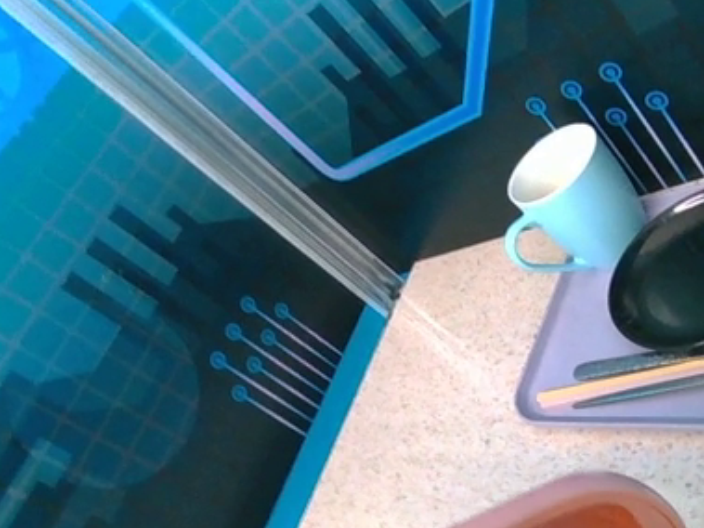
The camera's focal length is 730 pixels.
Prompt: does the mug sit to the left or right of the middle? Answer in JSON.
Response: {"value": "right"}

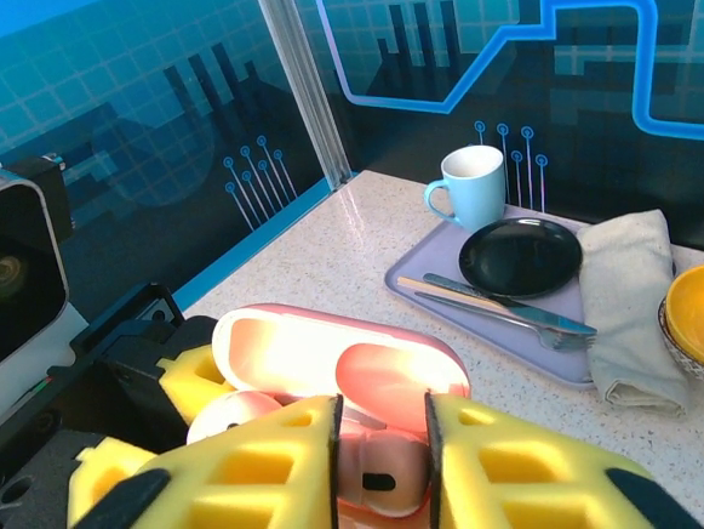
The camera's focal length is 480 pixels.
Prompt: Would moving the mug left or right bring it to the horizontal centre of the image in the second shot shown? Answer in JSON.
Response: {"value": "left"}

